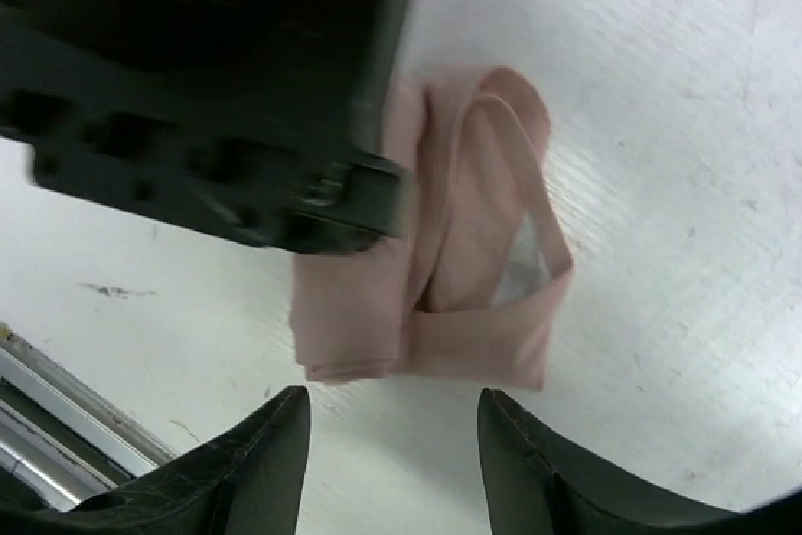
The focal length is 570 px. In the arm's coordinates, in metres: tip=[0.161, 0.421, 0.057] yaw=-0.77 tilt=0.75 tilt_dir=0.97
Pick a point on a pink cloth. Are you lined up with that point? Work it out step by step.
Pink cloth: at (407, 306)
Going straight down, the gripper lands at: (396, 369)
Error right in the picture ~ 0.002 m
Error up in the picture ~ 0.018 m
Picture right, in the arm's axes = (cos(yaw), sin(yaw)) = (cos(-0.77), sin(-0.77)) = (0.718, -0.696)
Picture up, in the arm's axes = (-sin(yaw), cos(yaw)) = (0.696, 0.718)
Move = error right * picture right + error up * picture up = 0.002 * (0.718, -0.696) + 0.018 * (0.696, 0.718) = (0.014, 0.012) m
Target = tip + move = (0.161, 0.421) + (0.014, 0.012) = (0.175, 0.433) m
Distance to move = sqrt(0.014**2 + 0.012**2) = 0.018 m
Lined up (within 0.02 m)? 0.018 < 0.02, so yes
